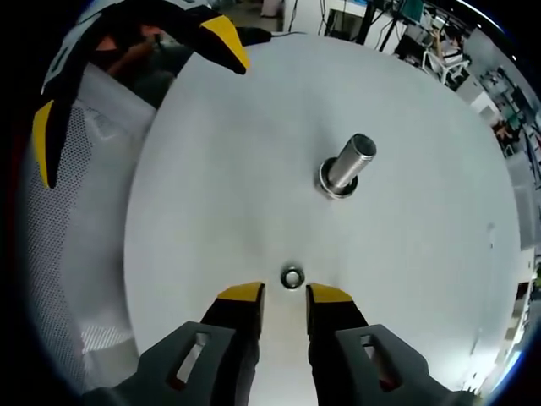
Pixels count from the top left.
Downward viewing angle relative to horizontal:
74°
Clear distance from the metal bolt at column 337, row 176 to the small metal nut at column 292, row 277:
6.1 centimetres
